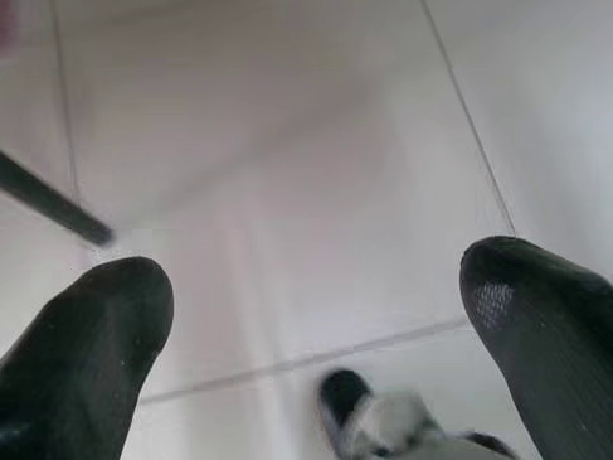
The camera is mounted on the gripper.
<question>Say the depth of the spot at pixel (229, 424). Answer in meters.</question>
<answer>0.60 m.</answer>
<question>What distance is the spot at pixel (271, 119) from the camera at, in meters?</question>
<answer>0.77 m.</answer>
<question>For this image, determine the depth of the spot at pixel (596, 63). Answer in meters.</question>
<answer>0.81 m.</answer>
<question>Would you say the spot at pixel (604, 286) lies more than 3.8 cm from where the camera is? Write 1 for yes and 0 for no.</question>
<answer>1</answer>
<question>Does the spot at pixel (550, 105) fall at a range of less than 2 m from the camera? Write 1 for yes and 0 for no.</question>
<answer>1</answer>
